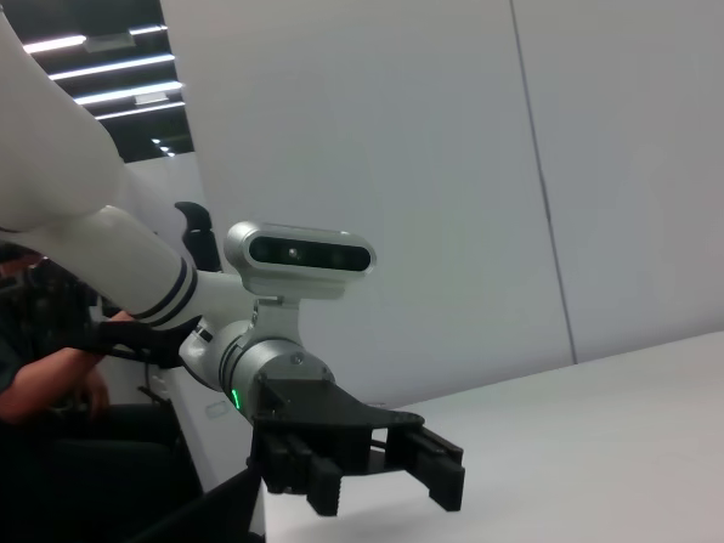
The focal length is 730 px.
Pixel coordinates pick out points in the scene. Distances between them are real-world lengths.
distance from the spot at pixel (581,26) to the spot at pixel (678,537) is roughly 64.3 cm
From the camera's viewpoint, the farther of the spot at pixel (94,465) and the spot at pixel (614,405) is the spot at pixel (94,465).
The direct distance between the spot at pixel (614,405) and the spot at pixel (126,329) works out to 123.8 cm.
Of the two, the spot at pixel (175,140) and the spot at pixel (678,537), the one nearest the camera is the spot at pixel (678,537).
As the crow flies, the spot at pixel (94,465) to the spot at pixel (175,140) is 342.1 cm.
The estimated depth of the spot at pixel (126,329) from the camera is 168.7 cm.
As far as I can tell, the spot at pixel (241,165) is 86.7 cm from the camera.
